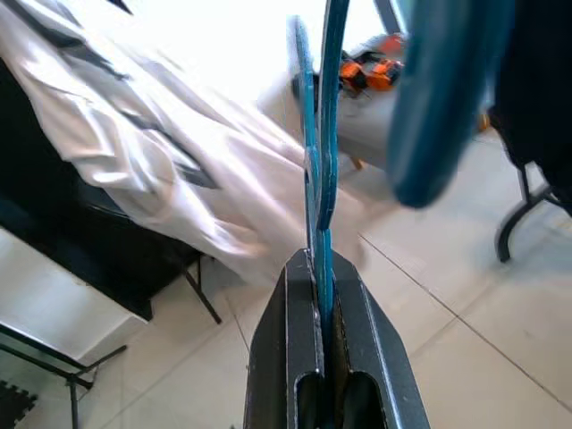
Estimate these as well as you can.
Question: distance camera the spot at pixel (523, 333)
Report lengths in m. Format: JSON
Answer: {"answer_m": 0.830}

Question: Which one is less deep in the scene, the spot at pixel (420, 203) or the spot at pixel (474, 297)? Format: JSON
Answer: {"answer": "spot at pixel (420, 203)"}

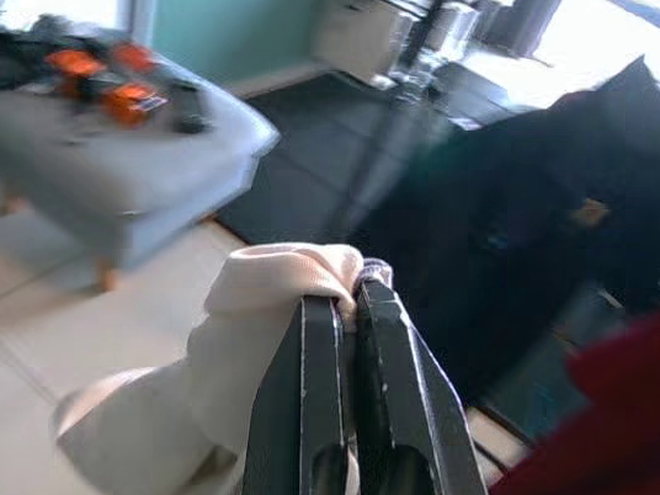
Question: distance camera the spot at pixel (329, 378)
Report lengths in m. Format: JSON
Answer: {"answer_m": 0.075}

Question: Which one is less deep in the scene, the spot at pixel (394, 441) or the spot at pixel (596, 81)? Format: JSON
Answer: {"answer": "spot at pixel (394, 441)"}

